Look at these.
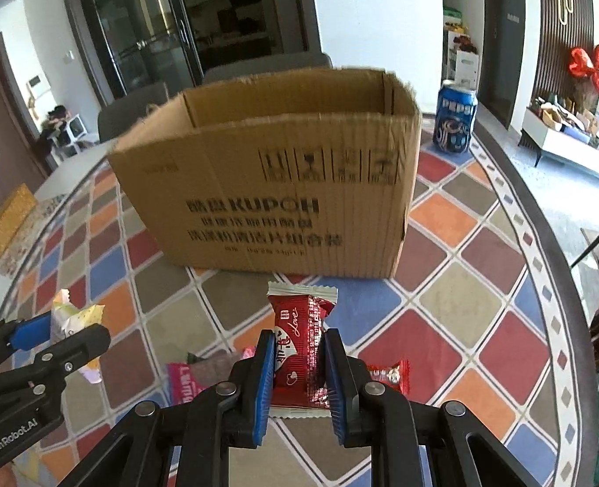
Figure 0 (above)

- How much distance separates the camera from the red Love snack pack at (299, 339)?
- 10.4 cm
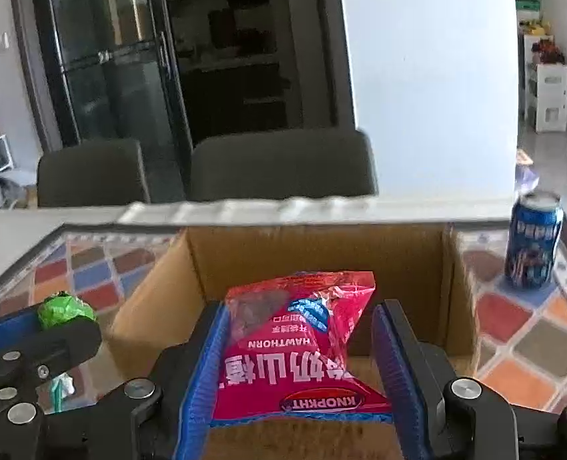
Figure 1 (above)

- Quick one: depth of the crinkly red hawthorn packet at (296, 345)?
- 10.0 cm
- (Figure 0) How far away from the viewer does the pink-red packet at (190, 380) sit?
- 16.8 cm
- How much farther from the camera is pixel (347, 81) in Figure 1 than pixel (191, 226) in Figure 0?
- 109.7 cm
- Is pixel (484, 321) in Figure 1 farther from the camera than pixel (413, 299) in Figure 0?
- yes
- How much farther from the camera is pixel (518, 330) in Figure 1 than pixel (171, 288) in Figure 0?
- 10.9 cm
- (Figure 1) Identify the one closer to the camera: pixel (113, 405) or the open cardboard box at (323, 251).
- pixel (113, 405)
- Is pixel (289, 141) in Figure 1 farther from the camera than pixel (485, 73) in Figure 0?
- no
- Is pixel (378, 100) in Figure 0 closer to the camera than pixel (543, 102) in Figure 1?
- yes
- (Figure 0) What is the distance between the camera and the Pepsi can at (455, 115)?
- 30.8 cm
